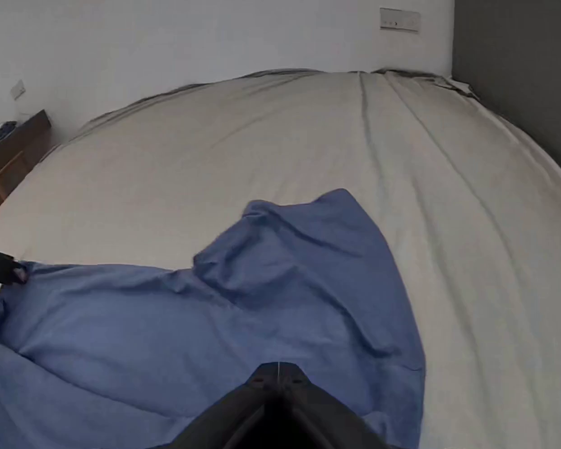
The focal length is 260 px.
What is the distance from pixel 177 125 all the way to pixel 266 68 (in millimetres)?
616

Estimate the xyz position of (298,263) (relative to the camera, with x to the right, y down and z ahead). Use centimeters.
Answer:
(1.8, 3.9, 25.6)

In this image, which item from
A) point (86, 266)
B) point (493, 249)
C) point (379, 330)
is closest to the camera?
point (379, 330)

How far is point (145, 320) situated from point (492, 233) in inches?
16.77

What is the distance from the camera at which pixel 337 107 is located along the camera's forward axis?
60.4 cm

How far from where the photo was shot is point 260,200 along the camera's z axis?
1.127ft

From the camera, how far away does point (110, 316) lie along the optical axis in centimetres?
23.7

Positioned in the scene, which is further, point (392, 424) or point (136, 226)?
point (136, 226)

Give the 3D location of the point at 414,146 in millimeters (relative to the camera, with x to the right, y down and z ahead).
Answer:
(244, -151, 425)

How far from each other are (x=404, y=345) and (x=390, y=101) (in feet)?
2.181

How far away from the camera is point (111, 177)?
1.643 ft

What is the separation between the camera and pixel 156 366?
0.191 meters

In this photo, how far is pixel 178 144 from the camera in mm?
552

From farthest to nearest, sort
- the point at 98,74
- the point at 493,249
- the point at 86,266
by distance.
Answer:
the point at 98,74 → the point at 86,266 → the point at 493,249

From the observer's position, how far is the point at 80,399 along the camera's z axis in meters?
0.164

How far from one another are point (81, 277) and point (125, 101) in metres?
1.280

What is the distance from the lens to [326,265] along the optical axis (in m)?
0.253

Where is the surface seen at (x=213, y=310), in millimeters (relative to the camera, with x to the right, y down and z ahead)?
(-65, 81, 230)

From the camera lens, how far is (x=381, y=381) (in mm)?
164

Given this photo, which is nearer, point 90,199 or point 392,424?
point 392,424

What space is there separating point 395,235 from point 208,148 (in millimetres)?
393

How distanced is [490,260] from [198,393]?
335 millimetres

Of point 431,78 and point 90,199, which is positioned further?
point 431,78
